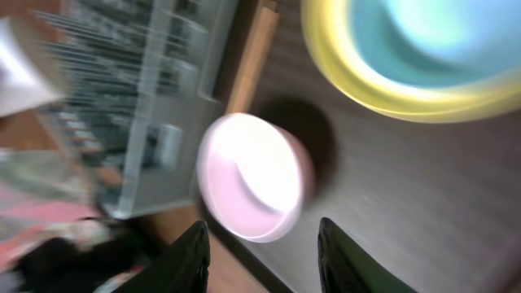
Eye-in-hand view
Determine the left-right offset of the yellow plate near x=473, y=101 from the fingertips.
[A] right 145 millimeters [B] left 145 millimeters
A
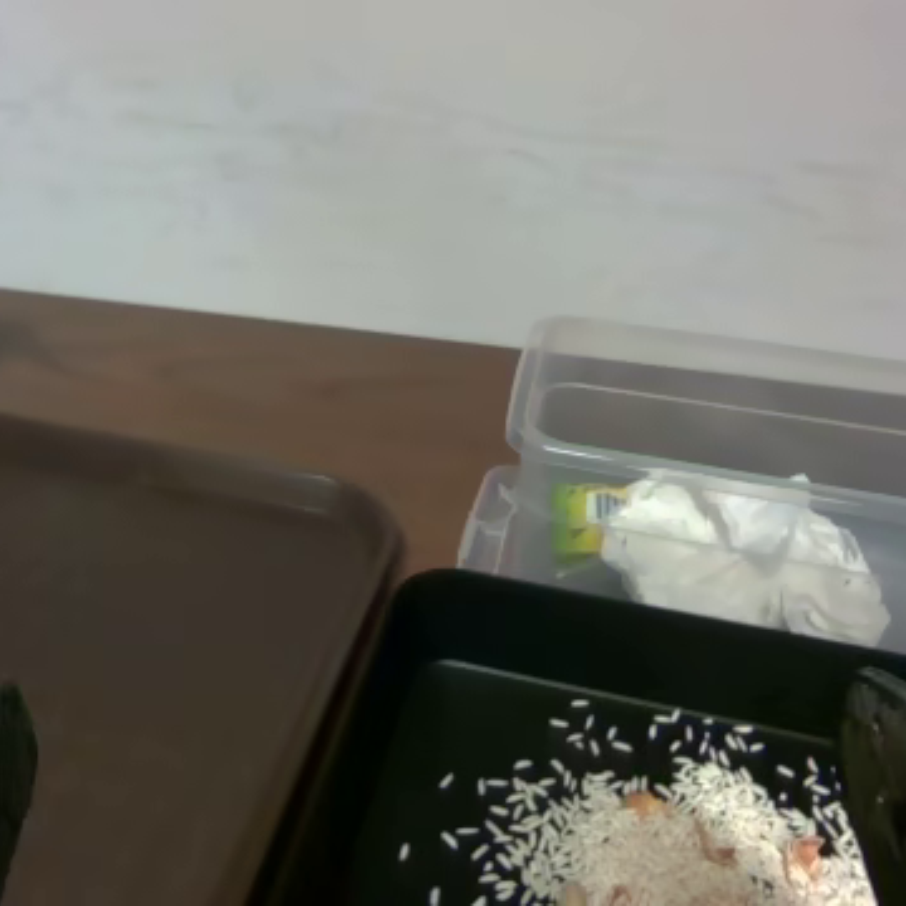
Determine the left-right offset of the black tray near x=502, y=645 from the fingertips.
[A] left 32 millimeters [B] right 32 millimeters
B
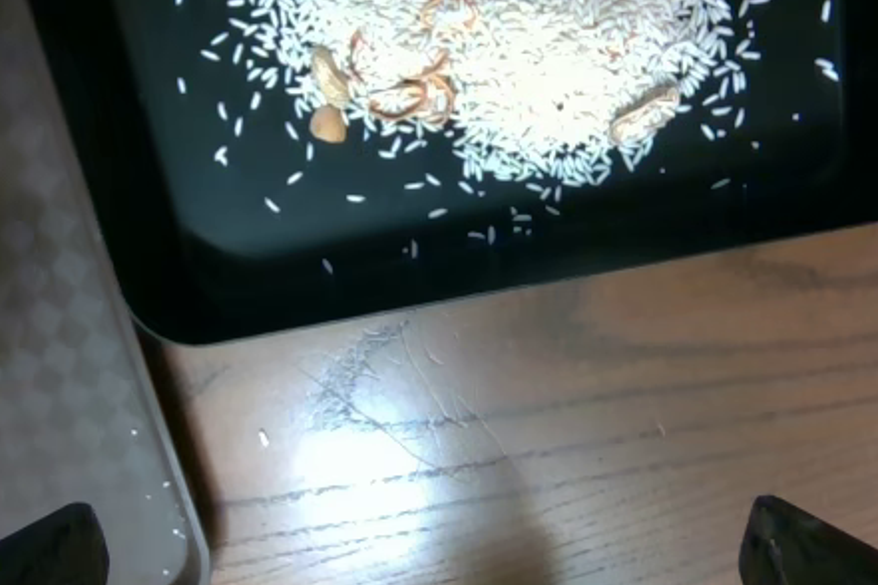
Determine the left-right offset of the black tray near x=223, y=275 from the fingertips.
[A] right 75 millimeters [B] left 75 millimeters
B
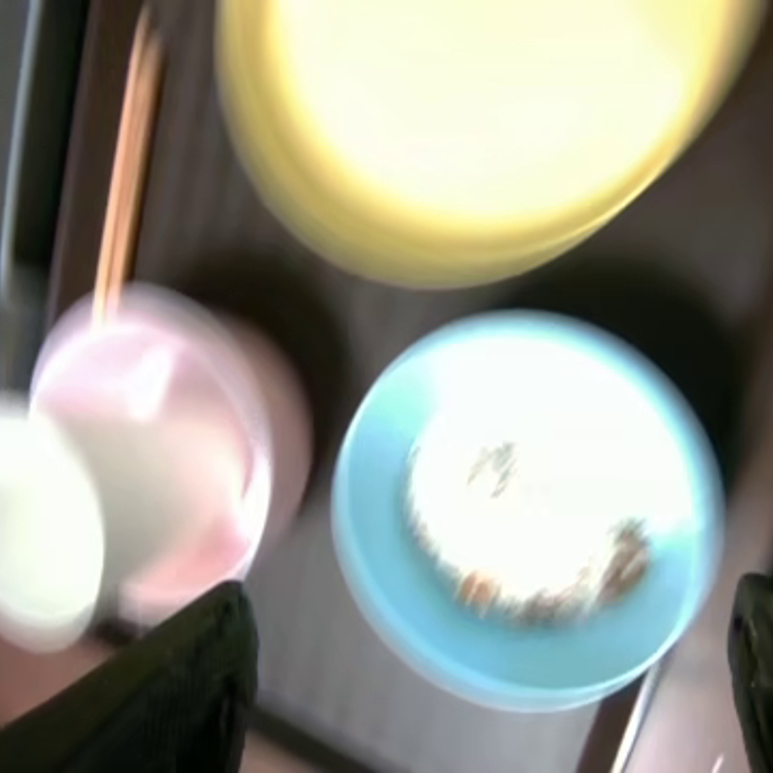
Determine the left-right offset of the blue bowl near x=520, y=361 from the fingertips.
Right 14 millimeters
